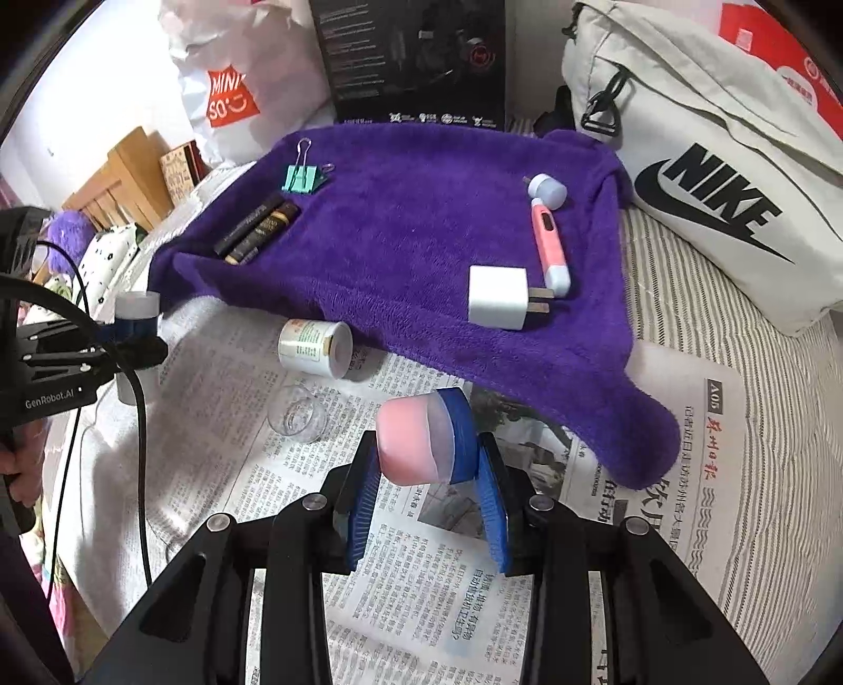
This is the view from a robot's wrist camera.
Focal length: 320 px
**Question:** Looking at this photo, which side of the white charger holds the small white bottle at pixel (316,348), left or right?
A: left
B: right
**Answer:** A

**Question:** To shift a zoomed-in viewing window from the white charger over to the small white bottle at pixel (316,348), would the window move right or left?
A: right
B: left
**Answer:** B

